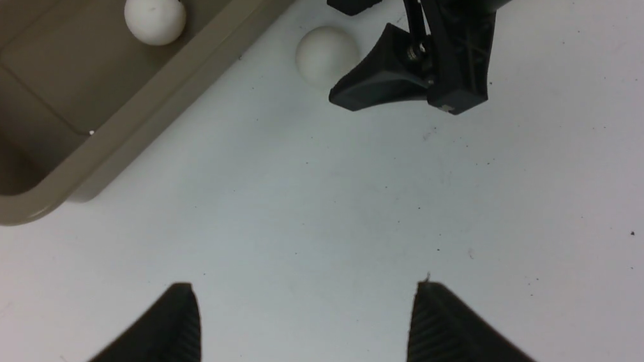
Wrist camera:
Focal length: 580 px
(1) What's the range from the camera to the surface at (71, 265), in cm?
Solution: 35.7cm
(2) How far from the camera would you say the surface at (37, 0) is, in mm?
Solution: 420mm
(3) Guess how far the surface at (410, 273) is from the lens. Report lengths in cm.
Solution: 36.0cm
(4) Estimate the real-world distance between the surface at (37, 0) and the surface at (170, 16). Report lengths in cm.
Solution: 11.7cm
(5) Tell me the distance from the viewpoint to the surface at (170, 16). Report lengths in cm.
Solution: 38.4cm
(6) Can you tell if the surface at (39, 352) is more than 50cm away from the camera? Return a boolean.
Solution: false
